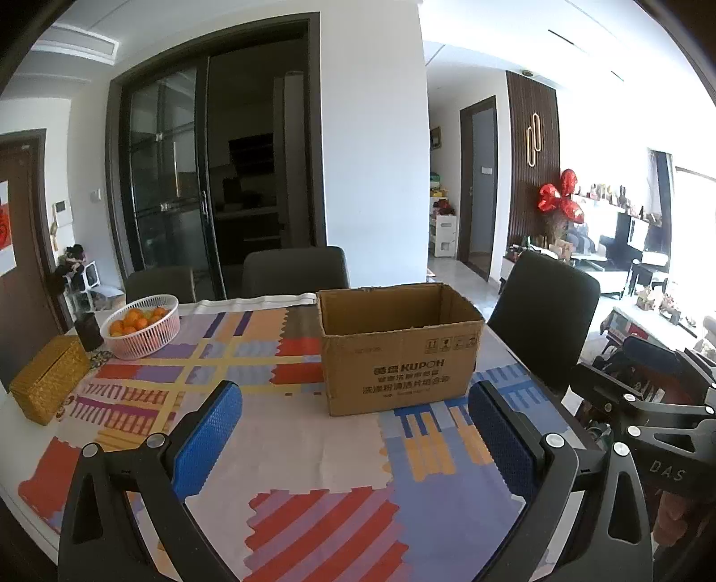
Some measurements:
**Need to know the nearer one: point column 542, row 229 or the patterned tablecloth @ column 313, row 514.**
the patterned tablecloth @ column 313, row 514

**What is the distance between the camera and point column 200, row 271, in m?**
approx. 1.67 m

**Looking at this photo, what's the depth of point column 532, row 241, in m?**
approx. 2.27 m

**Q: distance between point column 532, row 241 and the patterned tablecloth @ column 313, row 514, in m?**
approx. 2.85 m

